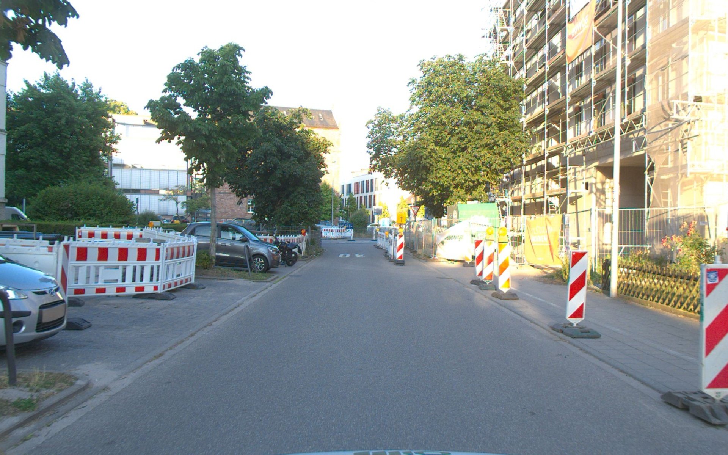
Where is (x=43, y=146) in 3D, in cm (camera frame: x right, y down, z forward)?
(-2210, -494, 4136)

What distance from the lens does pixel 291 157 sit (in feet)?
110

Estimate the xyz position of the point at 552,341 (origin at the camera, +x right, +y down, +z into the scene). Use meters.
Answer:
(2.64, 1.62, 8.86)

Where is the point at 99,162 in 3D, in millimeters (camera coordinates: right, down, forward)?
(-19506, -4245, 44136)

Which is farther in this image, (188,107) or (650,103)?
(650,103)

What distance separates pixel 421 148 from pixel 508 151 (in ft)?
14.2

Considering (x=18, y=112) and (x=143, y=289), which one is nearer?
(x=143, y=289)

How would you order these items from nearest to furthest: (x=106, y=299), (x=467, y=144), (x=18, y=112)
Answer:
(x=106, y=299)
(x=467, y=144)
(x=18, y=112)

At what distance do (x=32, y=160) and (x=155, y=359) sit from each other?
4134 centimetres

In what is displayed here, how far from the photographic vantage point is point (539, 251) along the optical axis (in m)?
22.9

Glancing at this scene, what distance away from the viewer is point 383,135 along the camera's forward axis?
33.3 meters

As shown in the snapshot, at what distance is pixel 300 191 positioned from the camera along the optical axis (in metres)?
32.5

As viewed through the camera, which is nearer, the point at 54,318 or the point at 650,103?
the point at 54,318

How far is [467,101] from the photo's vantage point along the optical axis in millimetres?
32071

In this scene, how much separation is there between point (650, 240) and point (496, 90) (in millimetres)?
13818

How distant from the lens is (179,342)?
27.5ft

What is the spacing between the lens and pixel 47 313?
22.7 ft

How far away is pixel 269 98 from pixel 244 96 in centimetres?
73

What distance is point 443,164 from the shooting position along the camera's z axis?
31.1 m

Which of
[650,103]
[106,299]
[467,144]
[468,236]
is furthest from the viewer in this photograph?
[467,144]

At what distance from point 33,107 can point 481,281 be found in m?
35.4

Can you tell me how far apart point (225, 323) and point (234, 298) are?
3.30 m

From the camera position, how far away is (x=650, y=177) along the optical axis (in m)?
19.5
